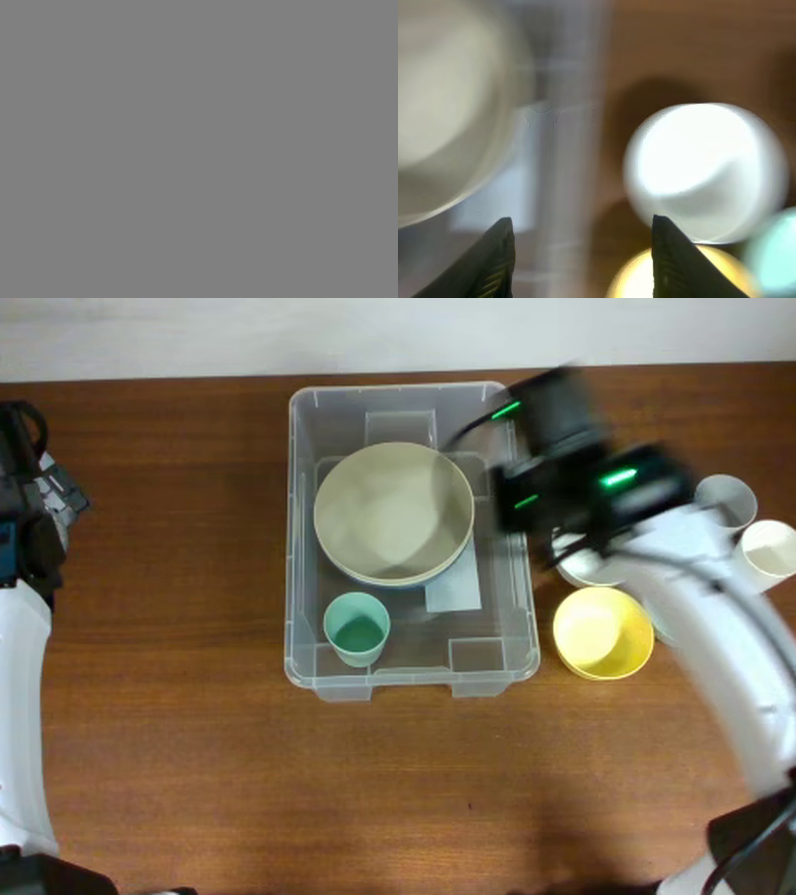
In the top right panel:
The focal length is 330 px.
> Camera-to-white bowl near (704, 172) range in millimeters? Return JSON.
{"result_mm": 325}
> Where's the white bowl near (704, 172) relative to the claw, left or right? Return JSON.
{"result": "right"}
